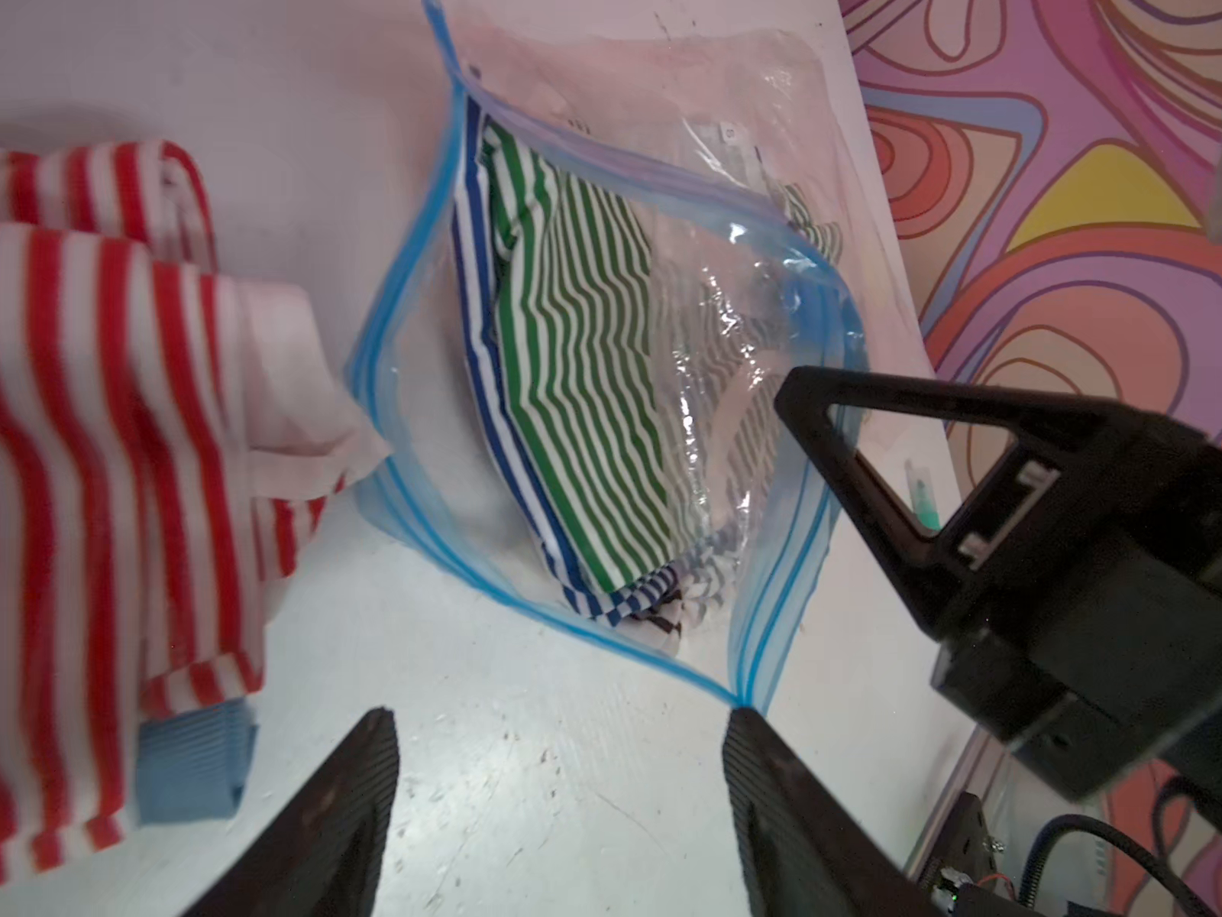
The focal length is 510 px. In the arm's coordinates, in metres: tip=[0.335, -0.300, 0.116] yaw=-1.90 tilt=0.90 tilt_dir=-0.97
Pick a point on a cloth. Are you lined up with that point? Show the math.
Cloth: pixel (195, 750)
Going straight down, the gripper lands at: (380, 665)
Gap right in the image ≈ -0.052 m
Gap up in the image ≈ -0.008 m
Image right, in the arm's axes = (cos(yaw), sin(yaw)) = (cos(-1.90), sin(-1.90)) = (-0.323, -0.946)
Image up, in the arm's axes = (-sin(yaw), cos(yaw)) = (0.946, -0.323)
Move = gap right * image right + gap up * image up = -0.052 * (-0.323, -0.946) + (-0.008) * (0.946, -0.323) = (0.009, 0.052) m
New position = tip + move = (0.335, -0.300) + (0.009, 0.052) = (0.344, -0.248) m
Distance to move = sqrt(0.009^2 + 0.052^2) = 0.053 m
Lined up (within 0.02 m)? 0.053 >= 0.02, so no
